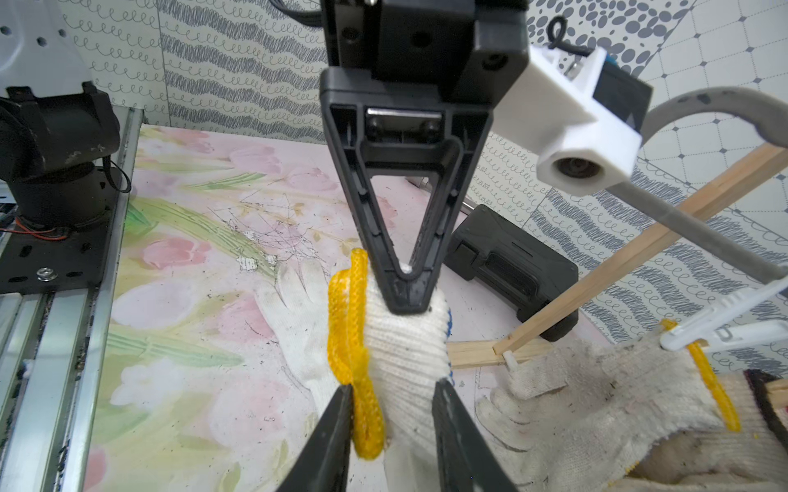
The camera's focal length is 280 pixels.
Measured from the fingertips, the yellow-edged cuff seen at (353, 340) is 2.2 centimetres away.
